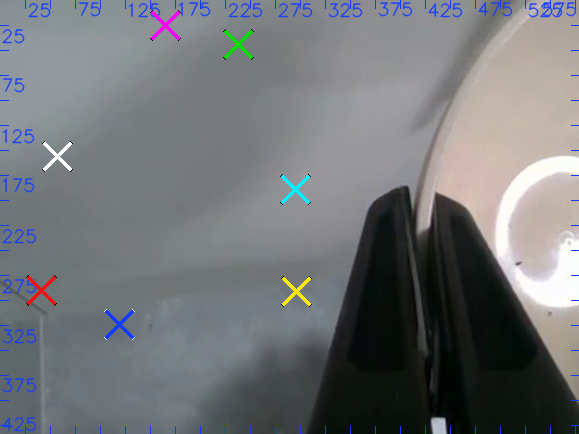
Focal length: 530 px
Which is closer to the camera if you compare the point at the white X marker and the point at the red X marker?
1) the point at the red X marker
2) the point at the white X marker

2)

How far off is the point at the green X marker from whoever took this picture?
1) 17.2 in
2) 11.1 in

2)

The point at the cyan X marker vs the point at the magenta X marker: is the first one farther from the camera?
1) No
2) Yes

2)

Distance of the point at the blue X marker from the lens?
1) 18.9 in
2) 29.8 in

2)

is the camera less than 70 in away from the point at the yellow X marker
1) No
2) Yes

2)

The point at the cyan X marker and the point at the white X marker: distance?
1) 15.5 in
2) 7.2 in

2)

